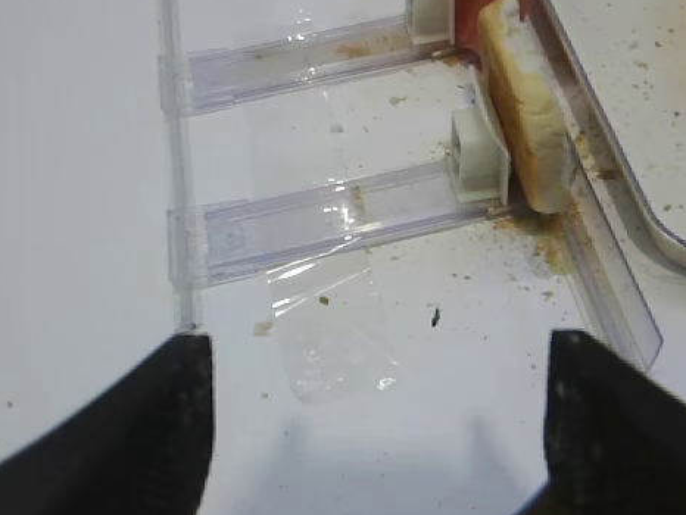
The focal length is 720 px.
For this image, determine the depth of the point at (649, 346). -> roughly 0.263 m
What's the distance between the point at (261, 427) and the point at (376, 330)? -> roughly 0.057 m
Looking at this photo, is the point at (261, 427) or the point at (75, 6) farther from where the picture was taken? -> the point at (75, 6)
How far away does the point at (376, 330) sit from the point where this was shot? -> roughly 0.288 m
